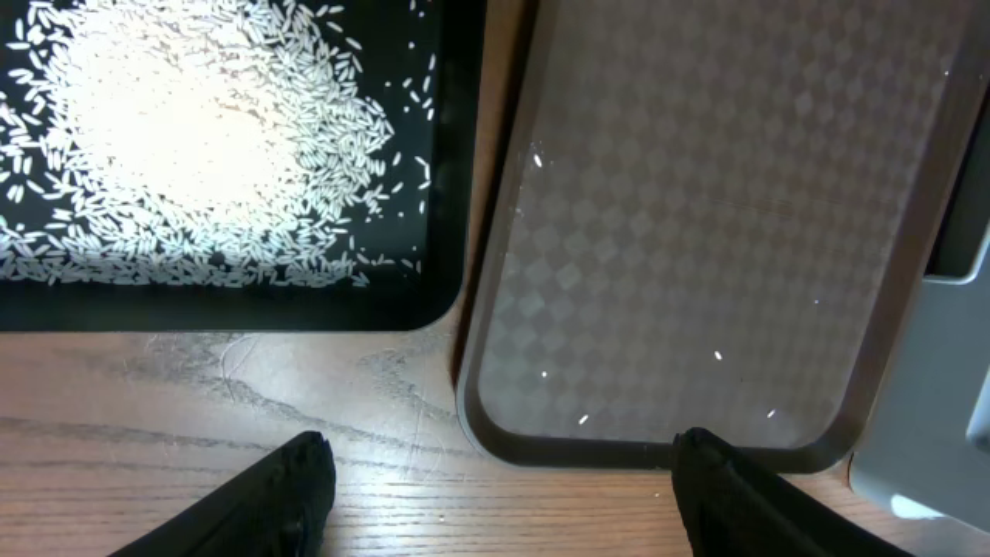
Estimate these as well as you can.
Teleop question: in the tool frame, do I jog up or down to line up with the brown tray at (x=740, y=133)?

You'd move up.

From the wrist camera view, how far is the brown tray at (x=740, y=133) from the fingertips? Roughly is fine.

The gap is 10 inches.

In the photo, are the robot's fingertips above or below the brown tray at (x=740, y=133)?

In the photo, the robot's fingertips are below the brown tray at (x=740, y=133).

